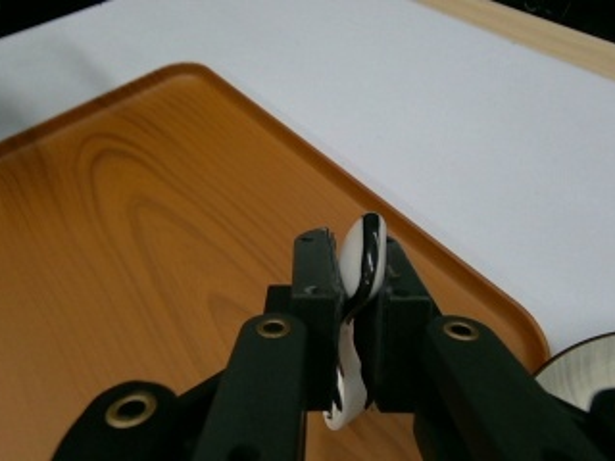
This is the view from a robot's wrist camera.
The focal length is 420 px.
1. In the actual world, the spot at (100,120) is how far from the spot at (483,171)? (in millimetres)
311 mm
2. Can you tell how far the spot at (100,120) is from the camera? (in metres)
0.355 m
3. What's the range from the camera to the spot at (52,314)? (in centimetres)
24.4 cm
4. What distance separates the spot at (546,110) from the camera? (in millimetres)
326 mm
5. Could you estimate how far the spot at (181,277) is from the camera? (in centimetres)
25.2 cm
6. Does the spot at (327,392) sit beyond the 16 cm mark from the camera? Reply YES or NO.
NO
